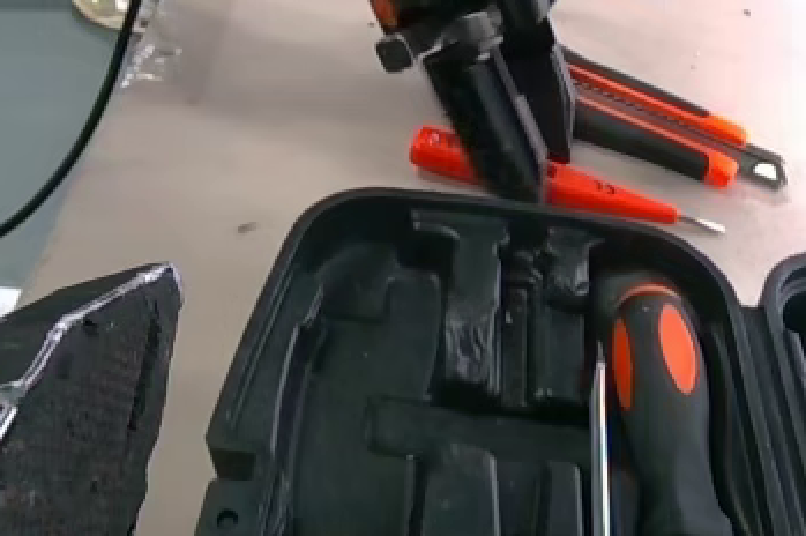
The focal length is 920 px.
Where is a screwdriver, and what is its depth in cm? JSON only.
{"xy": [654, 356], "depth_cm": 25.3}
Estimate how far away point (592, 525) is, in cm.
22.2
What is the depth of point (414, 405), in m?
0.255
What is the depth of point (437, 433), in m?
0.248
